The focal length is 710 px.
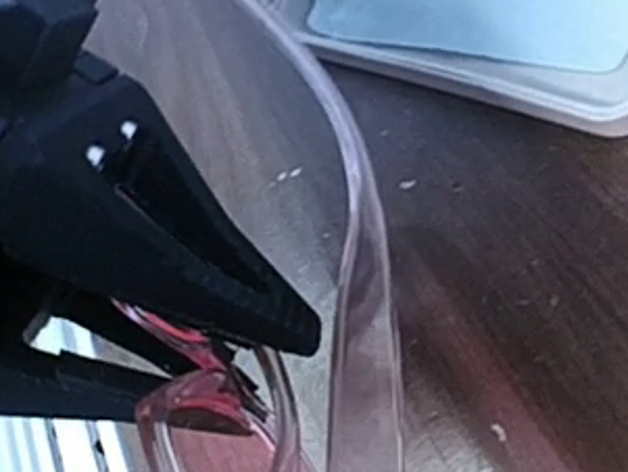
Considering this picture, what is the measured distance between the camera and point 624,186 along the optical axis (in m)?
0.180

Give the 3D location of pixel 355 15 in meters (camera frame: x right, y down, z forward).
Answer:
(0.016, -0.082, 0.255)

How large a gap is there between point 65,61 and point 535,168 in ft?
0.435

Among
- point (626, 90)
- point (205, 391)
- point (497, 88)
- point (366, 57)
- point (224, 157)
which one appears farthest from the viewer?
point (224, 157)

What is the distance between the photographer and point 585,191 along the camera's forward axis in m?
0.188

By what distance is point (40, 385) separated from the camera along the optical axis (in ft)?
0.469

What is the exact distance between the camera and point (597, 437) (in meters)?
0.164

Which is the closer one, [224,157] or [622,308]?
[622,308]

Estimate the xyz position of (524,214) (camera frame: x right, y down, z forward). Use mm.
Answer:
(61, -6, 198)

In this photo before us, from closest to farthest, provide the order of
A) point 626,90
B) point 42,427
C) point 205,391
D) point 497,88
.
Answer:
point 205,391
point 626,90
point 497,88
point 42,427

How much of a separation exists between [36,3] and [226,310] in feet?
0.245

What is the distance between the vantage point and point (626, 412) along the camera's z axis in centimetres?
16.1

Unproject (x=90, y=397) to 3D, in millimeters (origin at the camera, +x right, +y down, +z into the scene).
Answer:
(-49, 36, 148)

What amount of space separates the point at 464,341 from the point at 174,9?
0.255 meters

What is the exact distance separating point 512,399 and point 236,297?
8.4 cm

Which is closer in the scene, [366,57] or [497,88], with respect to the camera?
[497,88]

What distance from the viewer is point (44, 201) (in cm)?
12.2

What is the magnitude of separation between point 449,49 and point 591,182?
0.070 m

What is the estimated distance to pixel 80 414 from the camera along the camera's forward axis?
0.489 feet

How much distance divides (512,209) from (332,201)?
2.69 inches

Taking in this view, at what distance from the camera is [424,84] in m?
0.230

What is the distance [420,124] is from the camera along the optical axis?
0.233m
